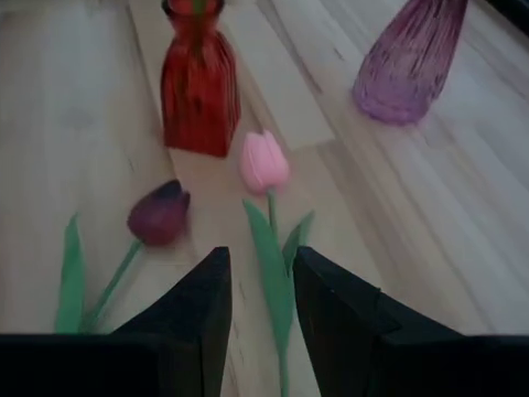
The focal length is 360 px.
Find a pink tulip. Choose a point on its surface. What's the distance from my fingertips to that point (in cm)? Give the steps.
Where the fingertips would meet: pixel (266, 261), depth ≈ 10.9 cm
Pink tulip: pixel (263, 162), depth ≈ 25.3 cm
Ahead = object depth − fingertip depth = 25.3 − 10.9 = 14.4 cm
Right of the fingertips ≈ 1.3 cm
Down from the fingertips ≈ -4.5 cm
Distance = √(ahead² + right² + down²) = √(14.4² + 1.3² + (-4.5)²) = 15.1 cm
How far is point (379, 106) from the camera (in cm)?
29.5
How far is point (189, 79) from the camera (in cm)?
23.2
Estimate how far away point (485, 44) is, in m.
0.360
